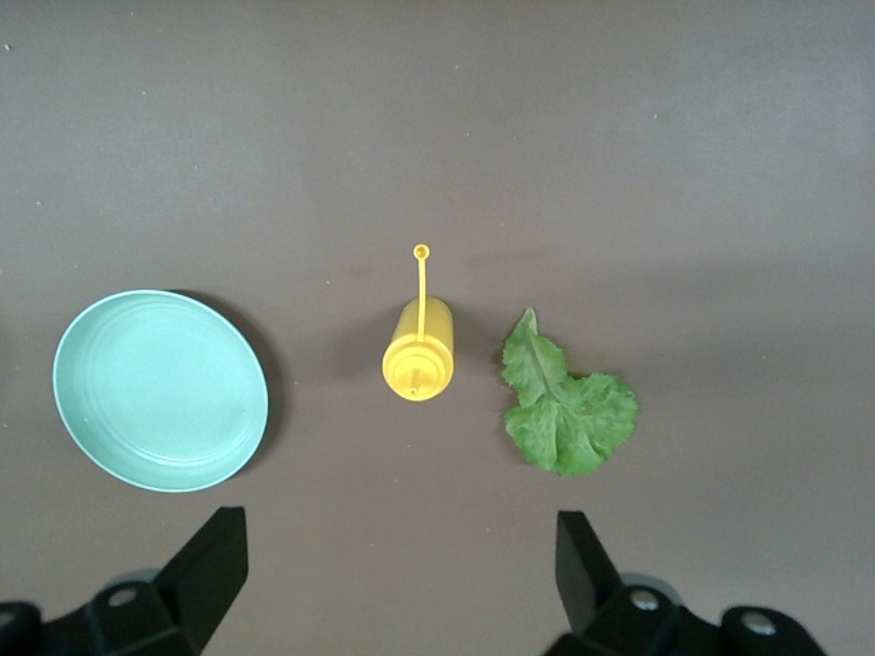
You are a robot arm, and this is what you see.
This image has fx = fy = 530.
[request] Switching this landscape shot to portrait by rotating it 90 degrees to the left, is the green lettuce leaf below or above the yellow squeeze bottle at <417, 361>?
[reply] above
[request] From the camera's viewpoint, on which side of the green lettuce leaf is the yellow squeeze bottle at <417, 361> located: right or left?
[reply] left
